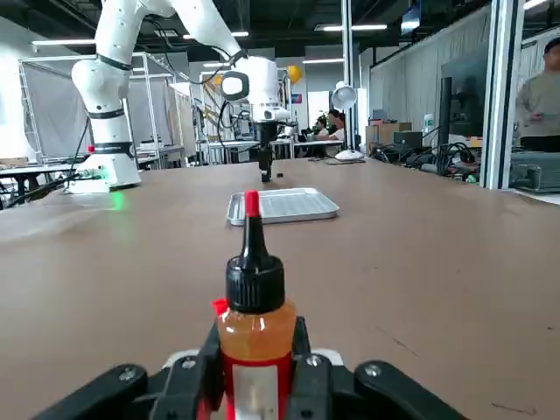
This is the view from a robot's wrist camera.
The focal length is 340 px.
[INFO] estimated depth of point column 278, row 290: 11.9 centimeters
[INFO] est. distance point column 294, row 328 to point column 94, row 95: 111.4 centimeters
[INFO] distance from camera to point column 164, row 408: 8.0 centimeters
